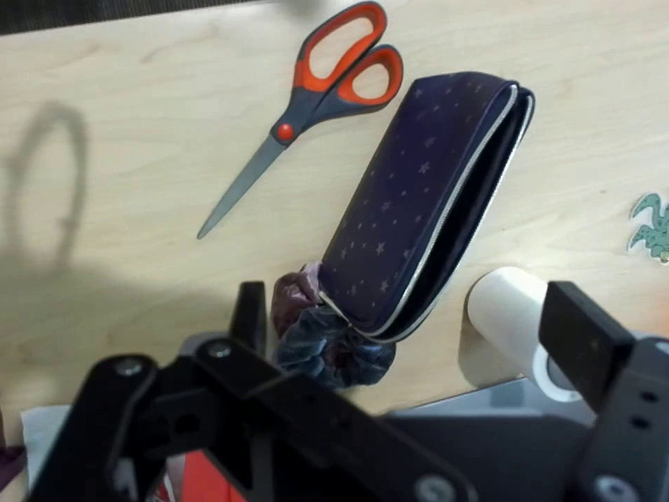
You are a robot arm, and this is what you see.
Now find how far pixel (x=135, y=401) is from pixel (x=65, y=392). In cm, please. 37.0
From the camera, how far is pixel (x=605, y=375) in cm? 13.1
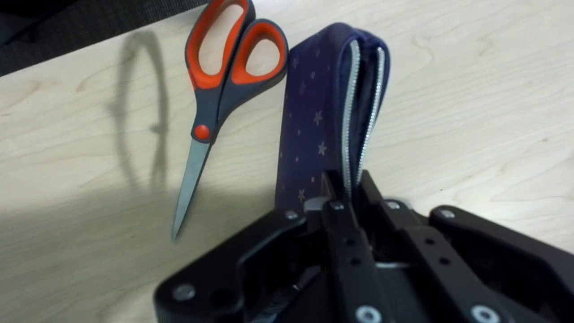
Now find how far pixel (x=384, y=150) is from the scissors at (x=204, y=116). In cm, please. 15.1
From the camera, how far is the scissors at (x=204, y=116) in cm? 25.8
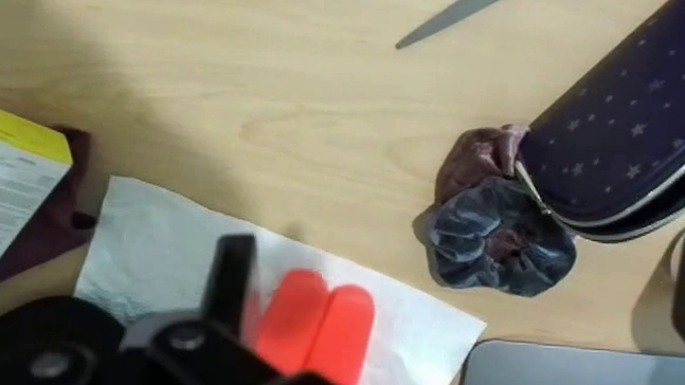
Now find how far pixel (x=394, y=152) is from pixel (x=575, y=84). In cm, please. 12.1
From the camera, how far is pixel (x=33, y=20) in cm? 46.6
